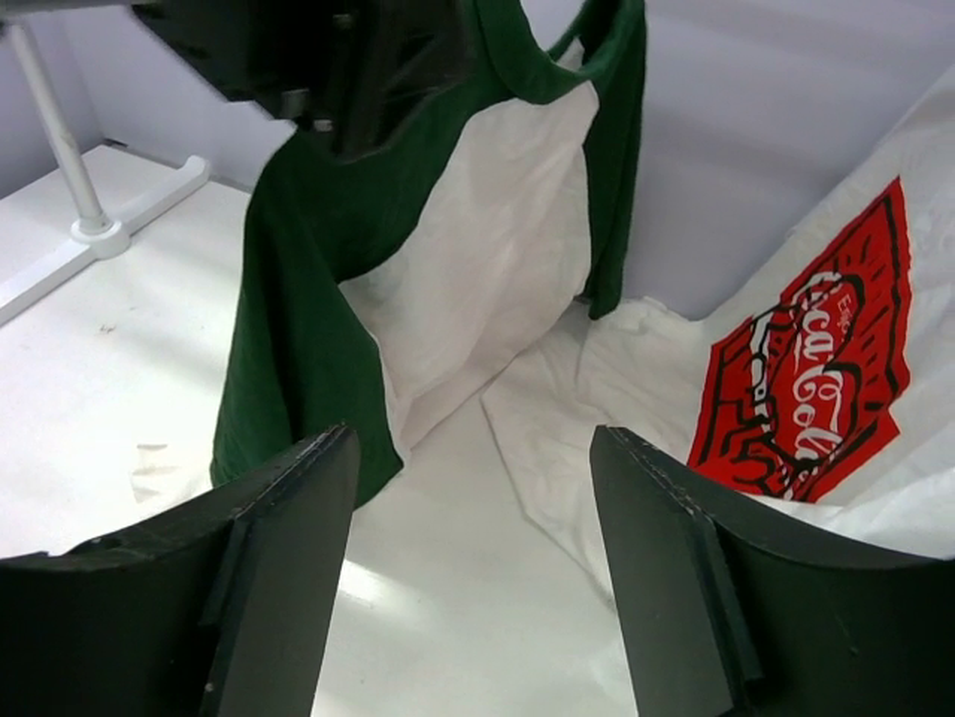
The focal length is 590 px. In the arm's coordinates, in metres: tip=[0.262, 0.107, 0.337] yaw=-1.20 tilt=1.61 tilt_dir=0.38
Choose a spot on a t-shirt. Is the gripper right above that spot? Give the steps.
T-shirt: at (528, 163)
Going straight down, the gripper lands: below the picture
Gap right in the picture: about 0.041 m
Gap up in the picture: about 0.278 m
Picture right, in the arm's axes = (cos(yaw), sin(yaw)) = (cos(-1.20), sin(-1.20)) = (0.362, -0.932)
Picture up, in the arm's axes = (-sin(yaw), cos(yaw)) = (0.932, 0.362)
Move = gap right * picture right + gap up * picture up = 0.041 * (0.362, -0.932) + 0.278 * (0.932, 0.362) = (0.274, 0.062) m
Target = tip + move = (0.262, 0.107) + (0.274, 0.062) = (0.536, 0.169) m
Length of the move = sqrt(0.274^2 + 0.062^2) = 0.281 m
Lined up (within 0.02 m)? 0.281 >= 0.02, so no
